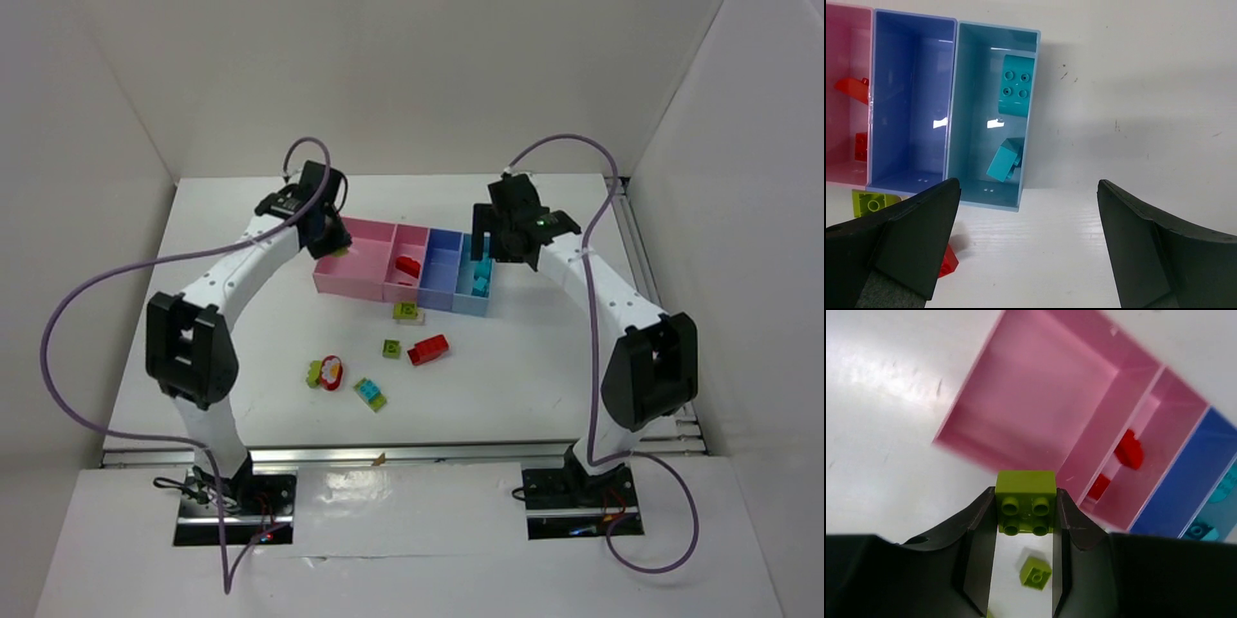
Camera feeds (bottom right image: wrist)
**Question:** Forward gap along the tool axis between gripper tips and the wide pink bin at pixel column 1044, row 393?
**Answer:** 0.162 m

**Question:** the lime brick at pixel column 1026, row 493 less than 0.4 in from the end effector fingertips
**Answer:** no

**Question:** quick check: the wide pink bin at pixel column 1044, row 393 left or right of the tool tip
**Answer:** right

